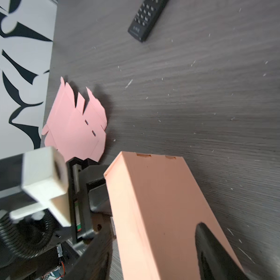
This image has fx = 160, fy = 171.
From this vantage point, how far off is the black remote control located at (147, 19)? Roughly is fine. -> Looks like 28 cm.
Give me the depth of the spot at pixel (205, 250). Roughly is fine. -> The camera is 7 cm from the spot at pixel (205, 250).
What's the distance between the black remote control located at (147, 19) and the spot at pixel (81, 164)? Roughly is fine. -> My estimate is 26 cm.
